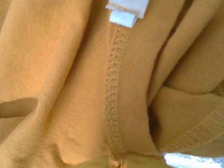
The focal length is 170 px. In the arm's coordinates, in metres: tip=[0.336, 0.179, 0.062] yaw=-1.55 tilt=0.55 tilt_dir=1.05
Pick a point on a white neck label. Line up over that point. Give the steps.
White neck label: at (126, 8)
Where the gripper would land: (118, 161)
Gap right in the picture ~ 0.010 m
Gap up in the picture ~ 0.076 m
Picture right, in the arm's axes = (cos(yaw), sin(yaw)) = (cos(-1.55), sin(-1.55)) = (0.021, -1.000)
Picture up, in the arm's axes = (-sin(yaw), cos(yaw)) = (1.000, 0.021)
Move = gap right * picture right + gap up * picture up = 0.010 * (0.021, -1.000) + 0.076 * (1.000, 0.021) = (0.076, -0.008) m
Target = tip + move = (0.336, 0.179) + (0.076, -0.008) = (0.412, 0.171) m
Length of the move = sqrt(0.076**2 + (-0.008)**2) = 0.076 m
Lined up before the move (within 0.02 m)? 0.076 >= 0.02, so no
